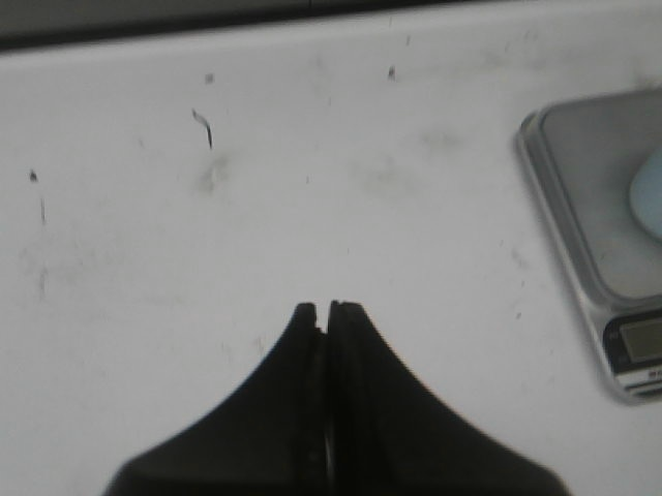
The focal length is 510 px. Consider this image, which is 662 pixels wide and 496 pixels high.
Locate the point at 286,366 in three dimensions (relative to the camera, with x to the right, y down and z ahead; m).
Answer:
(-0.008, 0.025, 0.091)

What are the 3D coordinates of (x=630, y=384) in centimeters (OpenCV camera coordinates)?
(17.5, 9.4, 30.0)

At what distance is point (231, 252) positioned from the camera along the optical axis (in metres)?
0.35

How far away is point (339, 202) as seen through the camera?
14.76 inches

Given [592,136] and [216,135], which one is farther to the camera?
[216,135]

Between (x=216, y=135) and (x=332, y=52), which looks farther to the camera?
(x=332, y=52)

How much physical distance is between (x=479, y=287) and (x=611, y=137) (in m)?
0.14

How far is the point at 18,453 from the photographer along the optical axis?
0.30 meters

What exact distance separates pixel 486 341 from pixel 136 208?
0.26 meters

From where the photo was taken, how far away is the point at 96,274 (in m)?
0.34

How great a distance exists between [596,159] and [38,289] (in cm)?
38.6

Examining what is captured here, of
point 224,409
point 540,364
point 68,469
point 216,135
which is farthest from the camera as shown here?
point 216,135

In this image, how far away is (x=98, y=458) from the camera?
0.30 m

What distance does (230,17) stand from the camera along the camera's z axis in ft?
1.40

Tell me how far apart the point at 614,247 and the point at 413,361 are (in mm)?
146

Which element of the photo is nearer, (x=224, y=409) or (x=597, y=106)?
(x=224, y=409)

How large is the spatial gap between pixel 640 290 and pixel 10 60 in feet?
1.62

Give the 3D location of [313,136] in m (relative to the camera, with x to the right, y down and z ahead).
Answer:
(-0.014, -0.069, 0.398)

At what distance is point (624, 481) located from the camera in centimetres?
30.0

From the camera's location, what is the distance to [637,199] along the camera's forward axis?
32.0 cm

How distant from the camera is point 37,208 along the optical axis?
1.195 feet

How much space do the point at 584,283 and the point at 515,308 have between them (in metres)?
0.05

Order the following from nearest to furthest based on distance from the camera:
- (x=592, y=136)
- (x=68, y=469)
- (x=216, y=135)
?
(x=68, y=469)
(x=592, y=136)
(x=216, y=135)
